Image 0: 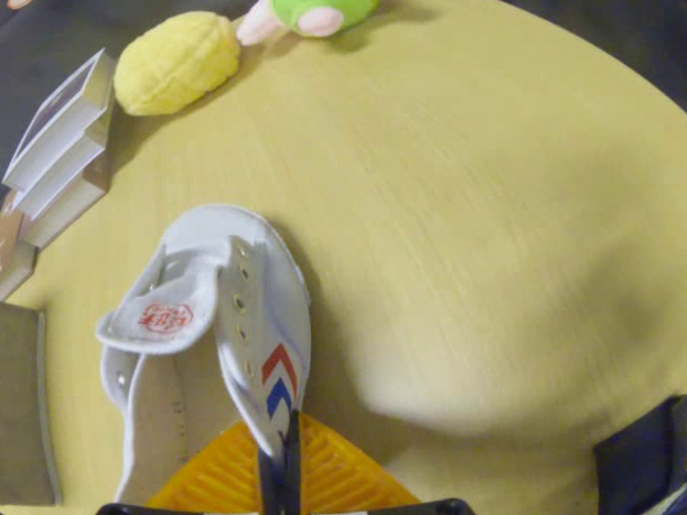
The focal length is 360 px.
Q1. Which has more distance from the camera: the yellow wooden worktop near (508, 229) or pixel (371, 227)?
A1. pixel (371, 227)

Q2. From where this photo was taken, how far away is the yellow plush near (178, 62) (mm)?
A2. 296 mm

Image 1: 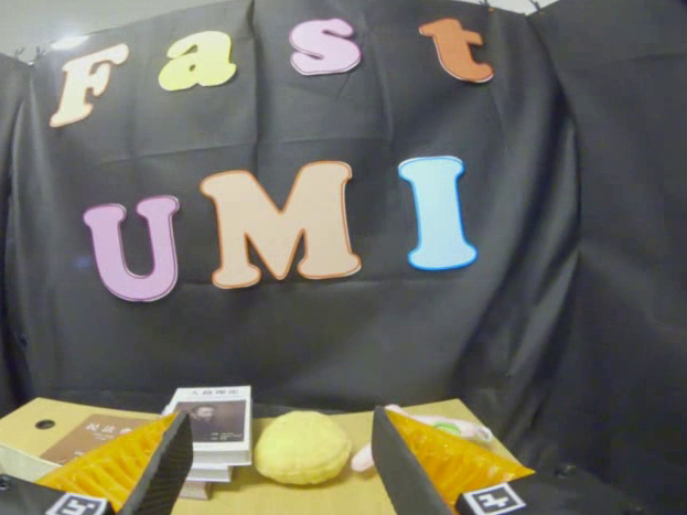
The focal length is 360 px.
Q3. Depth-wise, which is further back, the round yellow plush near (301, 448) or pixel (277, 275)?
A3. pixel (277, 275)

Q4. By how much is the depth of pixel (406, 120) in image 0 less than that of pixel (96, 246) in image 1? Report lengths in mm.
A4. 605 mm

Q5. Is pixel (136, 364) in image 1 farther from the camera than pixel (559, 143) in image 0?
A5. yes

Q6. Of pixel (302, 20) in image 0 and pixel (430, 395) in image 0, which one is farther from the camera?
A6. pixel (302, 20) in image 0

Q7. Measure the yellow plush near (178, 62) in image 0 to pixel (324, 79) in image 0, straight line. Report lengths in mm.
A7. 156 mm

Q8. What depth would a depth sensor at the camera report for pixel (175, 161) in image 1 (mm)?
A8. 845 mm

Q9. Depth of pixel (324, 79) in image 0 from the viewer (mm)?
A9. 303 mm

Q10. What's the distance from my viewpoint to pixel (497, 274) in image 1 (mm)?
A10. 837 mm

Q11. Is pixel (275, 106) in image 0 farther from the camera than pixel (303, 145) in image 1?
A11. no

